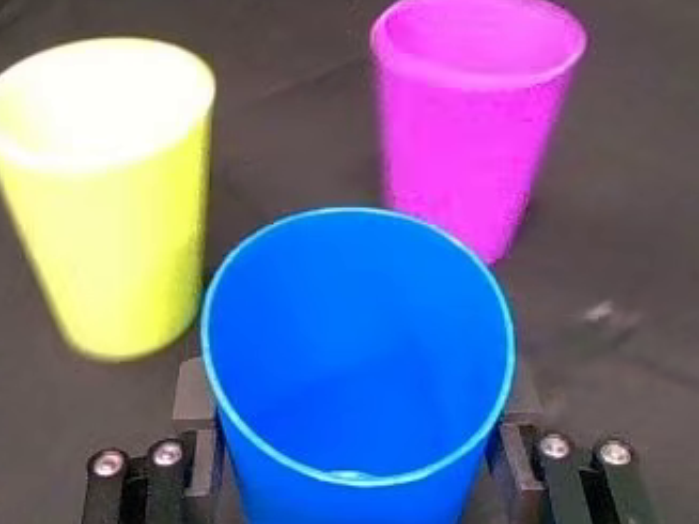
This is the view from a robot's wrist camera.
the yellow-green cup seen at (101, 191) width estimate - 6 cm
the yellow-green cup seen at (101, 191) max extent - 9 cm
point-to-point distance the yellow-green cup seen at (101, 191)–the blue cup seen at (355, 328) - 7 cm
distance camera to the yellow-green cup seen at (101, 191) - 21 cm
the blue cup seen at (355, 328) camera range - 19 cm
